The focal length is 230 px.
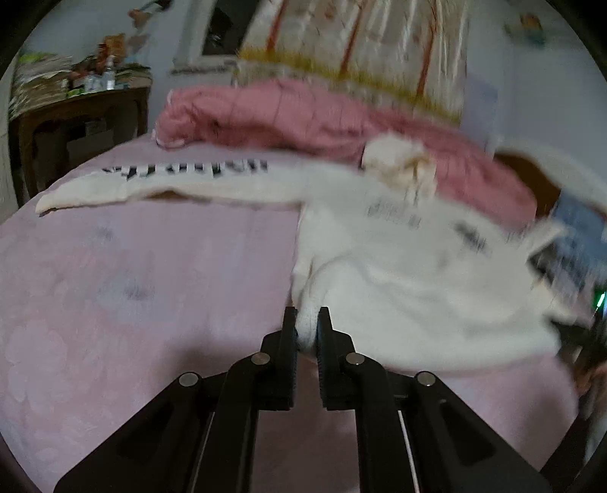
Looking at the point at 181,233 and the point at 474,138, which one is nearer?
the point at 181,233

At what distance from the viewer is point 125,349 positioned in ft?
0.39

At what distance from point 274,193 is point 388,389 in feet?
1.09

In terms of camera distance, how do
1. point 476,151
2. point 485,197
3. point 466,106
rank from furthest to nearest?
point 466,106 → point 476,151 → point 485,197

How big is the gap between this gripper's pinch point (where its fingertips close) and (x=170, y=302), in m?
0.11

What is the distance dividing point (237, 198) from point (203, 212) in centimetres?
6.0

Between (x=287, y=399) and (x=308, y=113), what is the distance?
2.234ft

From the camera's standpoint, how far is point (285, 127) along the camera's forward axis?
1.790 ft

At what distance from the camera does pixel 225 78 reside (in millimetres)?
976

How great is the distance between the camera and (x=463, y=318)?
0.667ft

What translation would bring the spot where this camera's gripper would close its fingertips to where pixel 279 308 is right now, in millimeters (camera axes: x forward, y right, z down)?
(57, -18, 12)

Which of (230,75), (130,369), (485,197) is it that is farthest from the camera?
(230,75)

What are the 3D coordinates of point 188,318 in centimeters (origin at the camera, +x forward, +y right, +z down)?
(15.7, -8.6, 5.0)

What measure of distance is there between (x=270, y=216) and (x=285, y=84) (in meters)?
0.67

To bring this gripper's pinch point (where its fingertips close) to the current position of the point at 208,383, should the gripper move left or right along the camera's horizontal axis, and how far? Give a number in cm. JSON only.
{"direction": "left", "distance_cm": 3.2}

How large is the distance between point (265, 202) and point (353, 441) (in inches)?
12.24

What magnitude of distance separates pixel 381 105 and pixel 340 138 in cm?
63.0

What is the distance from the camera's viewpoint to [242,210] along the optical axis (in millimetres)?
308

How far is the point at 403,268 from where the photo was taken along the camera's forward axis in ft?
0.87

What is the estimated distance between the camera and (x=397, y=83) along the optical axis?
909 mm

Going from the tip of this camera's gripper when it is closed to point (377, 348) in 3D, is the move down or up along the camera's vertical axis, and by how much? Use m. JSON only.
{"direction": "down", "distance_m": 0.037}

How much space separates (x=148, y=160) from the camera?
0.42m

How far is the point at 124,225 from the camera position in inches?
8.67

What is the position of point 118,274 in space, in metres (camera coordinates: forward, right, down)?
(0.165, -0.169, 0.020)

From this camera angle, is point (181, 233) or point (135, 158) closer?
point (181, 233)

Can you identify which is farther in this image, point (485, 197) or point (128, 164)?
point (485, 197)

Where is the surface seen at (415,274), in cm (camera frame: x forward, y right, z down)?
(25.9, 13.9, 2.7)
